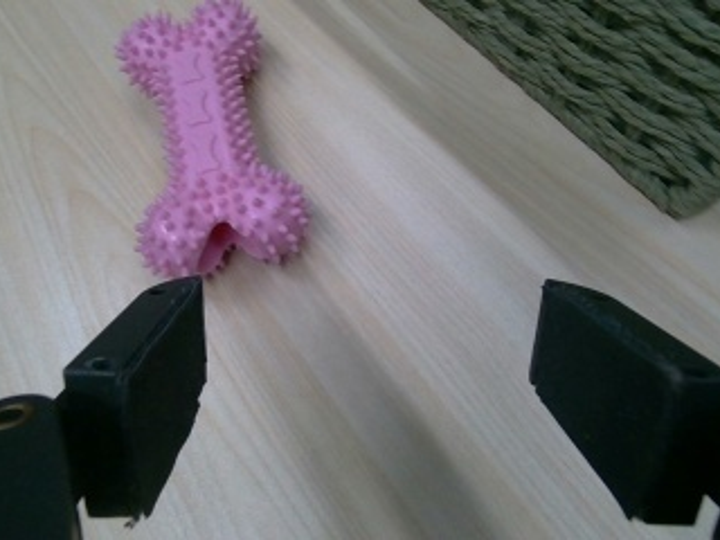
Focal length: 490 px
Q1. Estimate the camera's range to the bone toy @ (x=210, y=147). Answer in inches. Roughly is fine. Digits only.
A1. 6

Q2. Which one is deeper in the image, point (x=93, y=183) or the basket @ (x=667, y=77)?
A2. point (x=93, y=183)

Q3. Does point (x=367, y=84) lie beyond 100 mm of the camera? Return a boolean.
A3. true

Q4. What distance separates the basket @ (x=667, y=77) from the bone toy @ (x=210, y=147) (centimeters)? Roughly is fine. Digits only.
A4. 14

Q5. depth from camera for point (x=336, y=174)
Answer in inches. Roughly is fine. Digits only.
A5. 7

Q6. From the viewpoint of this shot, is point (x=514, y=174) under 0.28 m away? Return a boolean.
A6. true

